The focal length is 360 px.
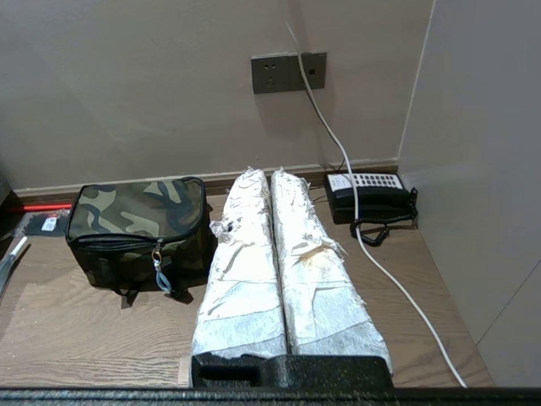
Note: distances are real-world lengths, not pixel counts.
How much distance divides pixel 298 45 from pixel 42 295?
0.871m

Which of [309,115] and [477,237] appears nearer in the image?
[477,237]

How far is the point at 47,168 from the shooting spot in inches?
39.58

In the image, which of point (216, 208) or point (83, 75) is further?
point (216, 208)

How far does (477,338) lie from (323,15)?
0.737 meters

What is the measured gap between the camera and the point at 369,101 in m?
0.953

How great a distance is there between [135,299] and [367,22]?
82.8 centimetres

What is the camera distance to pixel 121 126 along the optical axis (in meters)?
0.934

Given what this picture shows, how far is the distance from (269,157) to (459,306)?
1.922 feet

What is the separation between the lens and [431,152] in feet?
2.903

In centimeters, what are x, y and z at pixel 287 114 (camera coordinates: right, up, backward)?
(4.0, 22.8, -95.4)

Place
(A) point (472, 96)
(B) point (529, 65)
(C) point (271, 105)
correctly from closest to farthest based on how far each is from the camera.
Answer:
1. (B) point (529, 65)
2. (A) point (472, 96)
3. (C) point (271, 105)

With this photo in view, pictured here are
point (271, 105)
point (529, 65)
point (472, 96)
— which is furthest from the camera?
point (271, 105)

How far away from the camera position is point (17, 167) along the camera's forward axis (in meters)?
0.992

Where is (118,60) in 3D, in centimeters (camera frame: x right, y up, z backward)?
(-35.5, 33.1, -81.7)

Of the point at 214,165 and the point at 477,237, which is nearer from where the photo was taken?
the point at 477,237

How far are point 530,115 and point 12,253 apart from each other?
1182mm

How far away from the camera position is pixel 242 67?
0.858 m

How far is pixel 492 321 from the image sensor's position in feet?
2.307

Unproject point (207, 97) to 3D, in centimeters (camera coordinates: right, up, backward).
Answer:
(-16.0, 26.3, -90.1)

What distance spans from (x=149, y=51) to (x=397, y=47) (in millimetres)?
570

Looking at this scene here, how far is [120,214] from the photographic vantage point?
81.0cm

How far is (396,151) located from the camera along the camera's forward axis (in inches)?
42.28
